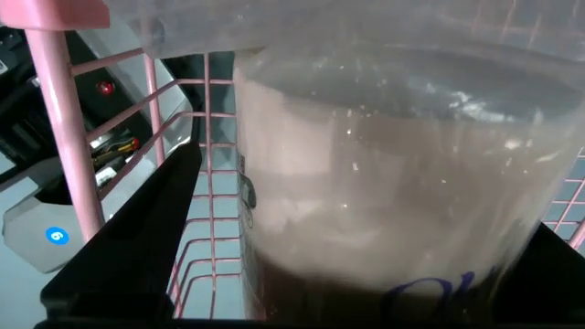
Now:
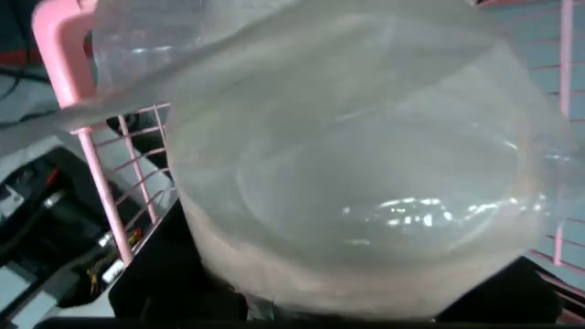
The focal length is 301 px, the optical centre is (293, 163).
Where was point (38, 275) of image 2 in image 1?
[17, 161]
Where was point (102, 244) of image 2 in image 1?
[94, 146]
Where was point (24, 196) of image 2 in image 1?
[8, 65]
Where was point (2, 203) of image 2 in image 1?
out of view
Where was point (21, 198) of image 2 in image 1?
[5, 66]
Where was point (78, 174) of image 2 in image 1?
[76, 57]
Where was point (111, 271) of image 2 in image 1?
[100, 176]
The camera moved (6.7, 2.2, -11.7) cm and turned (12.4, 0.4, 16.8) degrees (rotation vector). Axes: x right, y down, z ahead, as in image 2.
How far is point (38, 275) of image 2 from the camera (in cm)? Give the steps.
Same point in image 1: (17, 161)
Lens distortion: small
With the camera's turn undone = (17, 161) rotated by (-12.4, -0.4, -16.8) degrees = (20, 313)
Parallax in y = 313 - 275 = 38 px
Pixels from centre = 313 - 163 = 150 px
Depth = (focal length * move down - pixels from centre * move ahead) / parallax = (301 * 2.2 - 150 * (-11.7)) / 38 = (662.2 - (-1755)) / 38 = 2417.2 / 38 = 63.6 cm
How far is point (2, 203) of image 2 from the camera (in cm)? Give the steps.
Same point in image 1: out of view, so can't triangulate
Estimated depth ≈ 66.2 cm
